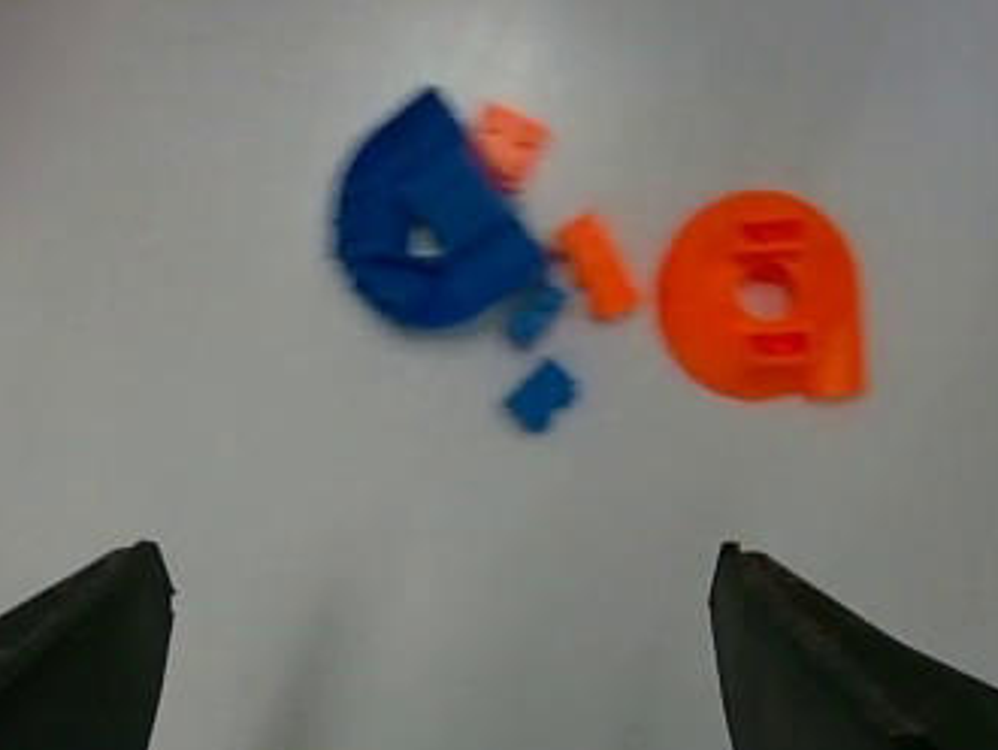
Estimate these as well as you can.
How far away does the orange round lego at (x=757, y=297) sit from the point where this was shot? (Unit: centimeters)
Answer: 26.6
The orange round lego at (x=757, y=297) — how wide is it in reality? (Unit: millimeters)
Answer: 45
